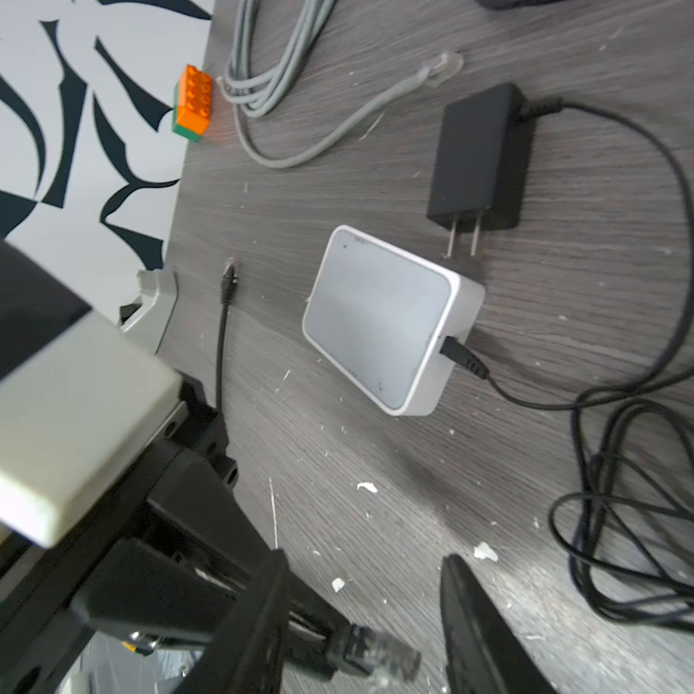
Would cropping away the left half of the photo leave the black adapter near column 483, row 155 in it? Return JSON. -> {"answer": "yes"}
Suppose a sheet of paper hides the photo's right half. Would most of the black adapter be hidden? Return JSON. -> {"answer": "yes"}
